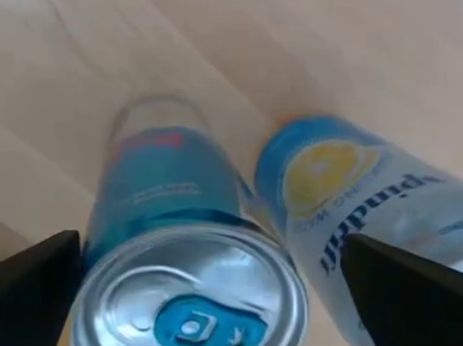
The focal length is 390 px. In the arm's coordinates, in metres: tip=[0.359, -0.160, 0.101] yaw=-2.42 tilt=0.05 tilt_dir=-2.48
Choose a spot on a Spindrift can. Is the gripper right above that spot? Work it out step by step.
Spindrift can: at (190, 307)
Going straight down, the gripper lands at: (215, 242)
Error right in the image ≈ -0.010 m
Error up in the image ≈ 0.001 m
Image right, in the arm's axes = (cos(yaw), sin(yaw)) = (cos(-2.42), sin(-2.42)) = (-0.751, -0.661)
Image up, in the arm's axes = (-sin(yaw), cos(yaw)) = (0.661, -0.751)
Move = error right × image right + error up × image up = -0.010 × (-0.751, -0.661) + 0.001 × (0.661, -0.751) = (0.008, 0.006) m
Target = tip + move = (0.359, -0.160) + (0.008, 0.006) = (0.367, -0.154) m
Length of the move = √(0.008² + 0.006²) = 0.010 m
Lined up (within 0.02 m)? 0.010 < 0.02, so yes
